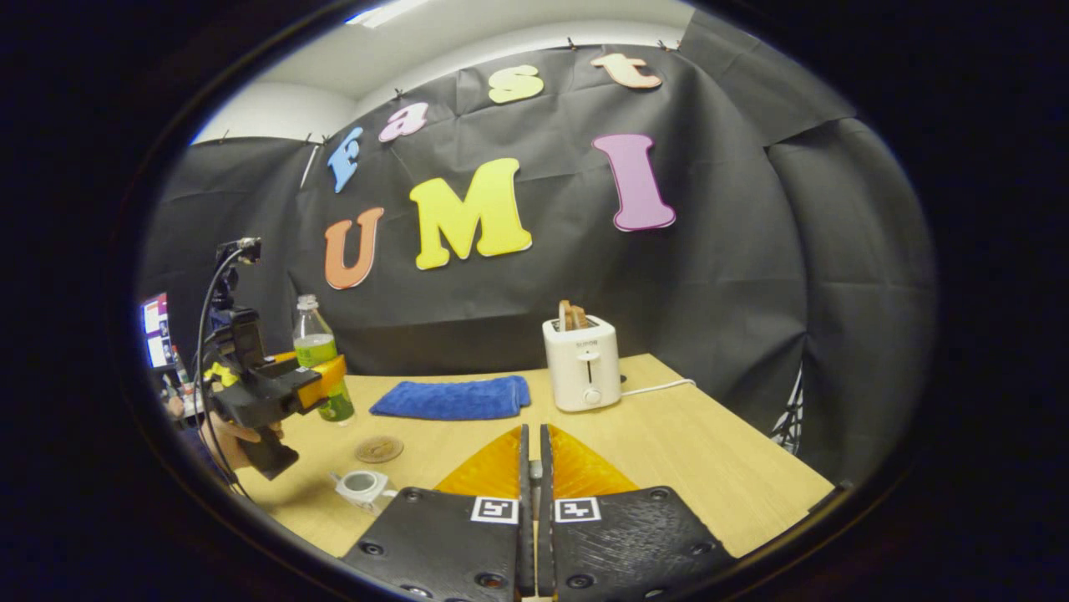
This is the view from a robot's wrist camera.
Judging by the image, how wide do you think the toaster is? Around 119 mm.
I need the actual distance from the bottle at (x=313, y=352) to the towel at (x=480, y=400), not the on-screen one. Around 365 mm.
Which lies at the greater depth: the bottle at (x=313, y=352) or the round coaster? The round coaster.
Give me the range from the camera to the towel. Around 517 mm.
